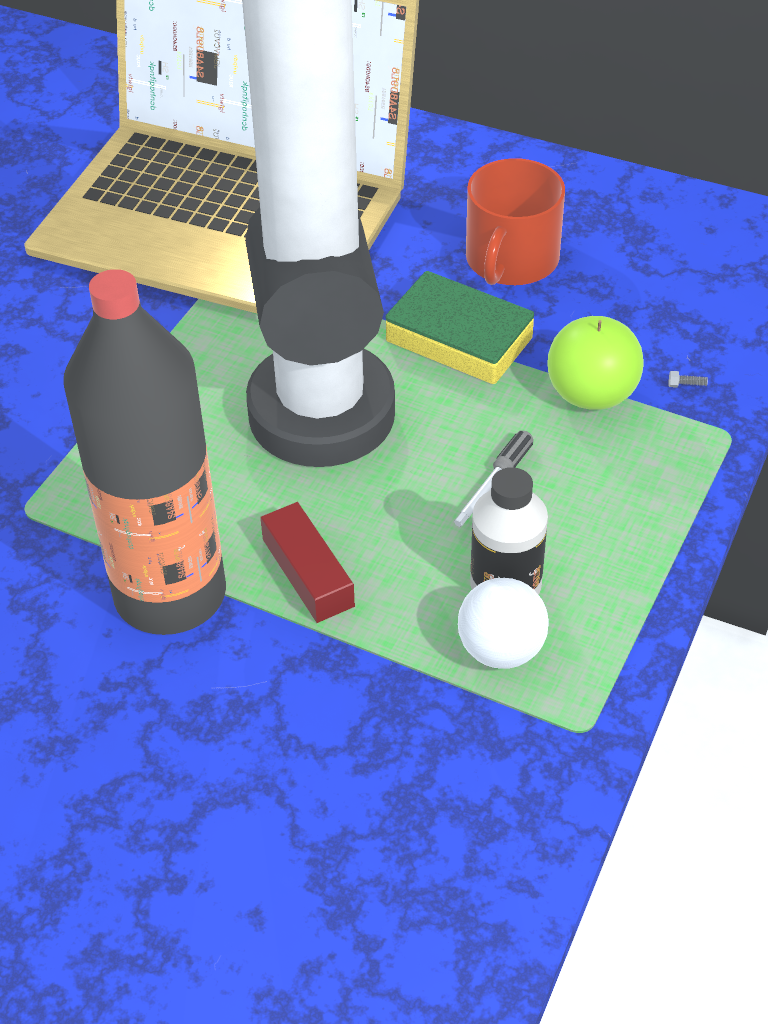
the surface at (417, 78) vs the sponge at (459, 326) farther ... The surface at (417, 78).
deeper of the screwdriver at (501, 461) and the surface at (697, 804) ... The surface at (697, 804).
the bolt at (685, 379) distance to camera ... 4.6 feet.
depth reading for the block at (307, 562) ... 4.1 feet.
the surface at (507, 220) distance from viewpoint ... 4.7 feet.
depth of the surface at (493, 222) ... 4.8 feet.
